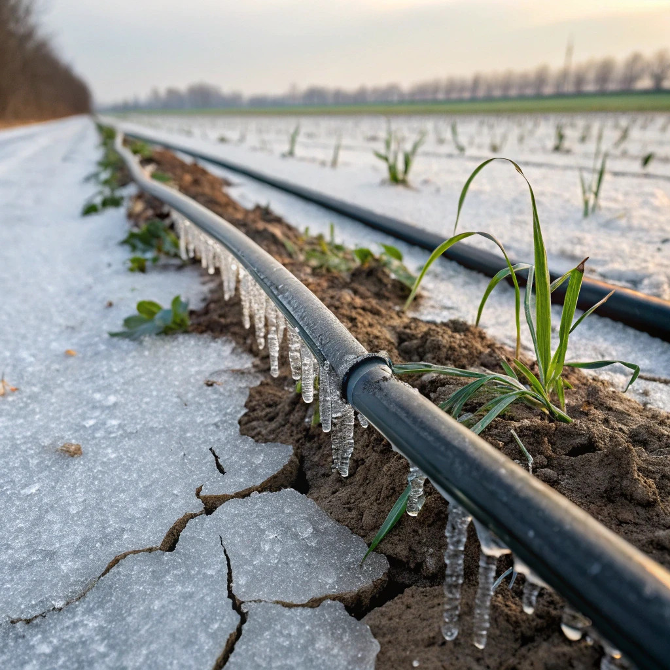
- Give me the depth of the small green leaf located at (x=390, y=521).
Options: 48.7 cm | 24.9 cm
- 48.7 cm
- Estimate the physical length of the icicle located at (x=454, y=567) from the picture.
Options: 7.2 cm | 4.1 cm
- 7.2 cm
- Whats the length of the small green leaf located at (x=390, y=521)
Options: 12.6 cm | 5.9 cm
- 5.9 cm
- Depth check: which is nearer the camera, the icicle located at (x=454, y=567) or the green grass blade located at (x=538, y=267)?
Options: the icicle | the green grass blade
- the icicle
- Calculate the distance from the small green leaf located at (x=390, y=521) to the green grass blade located at (x=538, y=267).
Options: 20.8 cm | 13.9 cm | 31.2 cm | 46.9 cm
- 20.8 cm
- What's the depth of the green sprout located at (x=538, y=331) in this frame?
Options: 55.1 cm | 27.3 cm
- 55.1 cm
